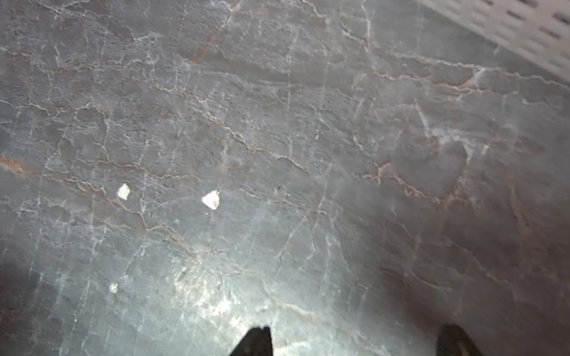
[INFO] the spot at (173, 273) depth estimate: 17.5 cm
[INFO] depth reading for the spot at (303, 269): 15.4 cm
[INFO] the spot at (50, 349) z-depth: 19.5 cm
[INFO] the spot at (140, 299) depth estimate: 18.0 cm
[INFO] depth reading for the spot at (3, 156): 21.7 cm
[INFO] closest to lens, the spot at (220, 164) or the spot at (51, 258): the spot at (220, 164)
